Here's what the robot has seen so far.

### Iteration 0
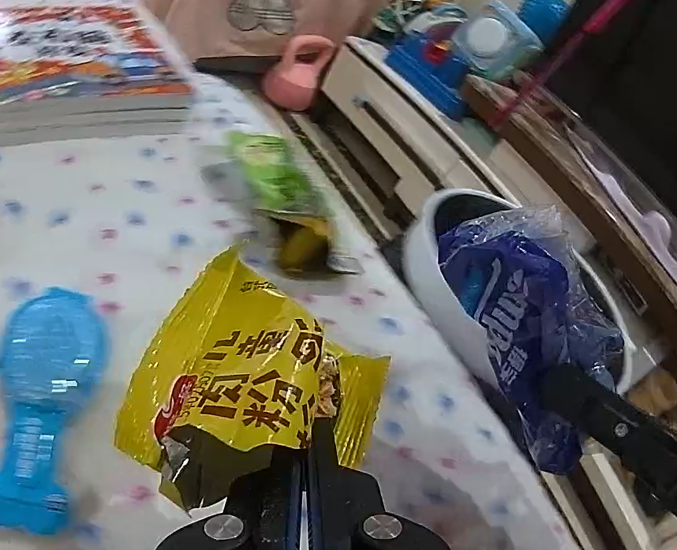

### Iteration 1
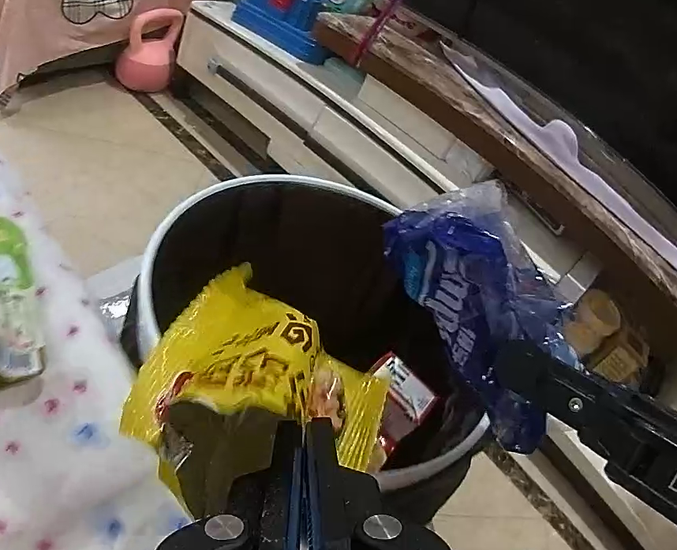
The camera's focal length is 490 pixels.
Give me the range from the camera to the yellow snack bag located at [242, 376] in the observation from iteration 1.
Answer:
About 0.107 m from the camera.
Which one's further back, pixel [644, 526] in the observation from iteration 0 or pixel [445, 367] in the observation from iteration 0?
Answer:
Pixel [644, 526] in the observation from iteration 0 is the farther one.
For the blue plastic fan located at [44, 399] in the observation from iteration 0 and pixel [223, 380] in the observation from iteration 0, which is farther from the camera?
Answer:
The blue plastic fan located at [44, 399] in the observation from iteration 0 is more distant.
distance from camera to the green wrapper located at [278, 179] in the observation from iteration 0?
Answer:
Close to 0.295 m.
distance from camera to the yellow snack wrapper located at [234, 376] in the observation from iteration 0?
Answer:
Looks like 0.104 m.
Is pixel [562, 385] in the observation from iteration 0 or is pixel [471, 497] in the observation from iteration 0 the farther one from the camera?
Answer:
Pixel [471, 497] in the observation from iteration 0.
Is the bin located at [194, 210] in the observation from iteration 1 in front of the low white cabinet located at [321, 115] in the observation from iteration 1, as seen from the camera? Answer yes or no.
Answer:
yes
